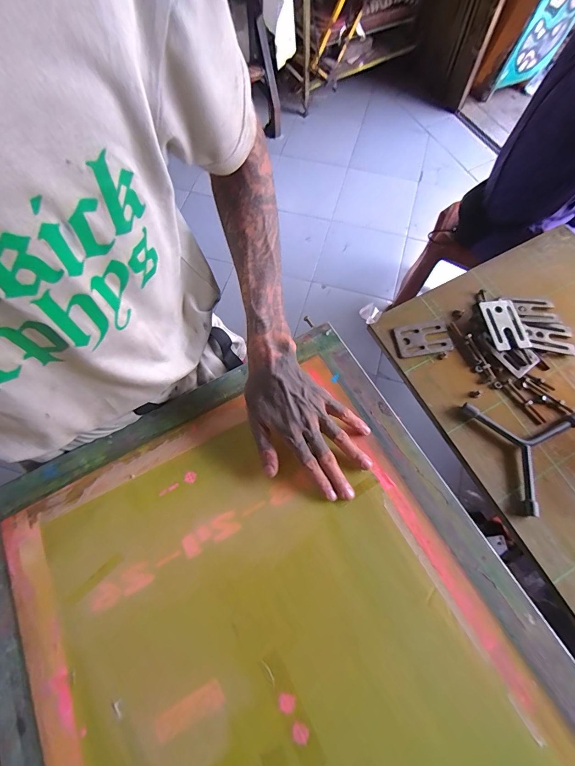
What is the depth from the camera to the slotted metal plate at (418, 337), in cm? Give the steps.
Edge pixels: (394, 345), (449, 336)
Real span parallel to the image plane ≈ 8.5 cm
Span in the image = √((449 − 394)² + (345 − 336)²) = 56 px
Focal length ≈ 340 px
Distance from the camera = focal length × real span / span in the image = 340 × 8.5 / 56 = 51.6 cm
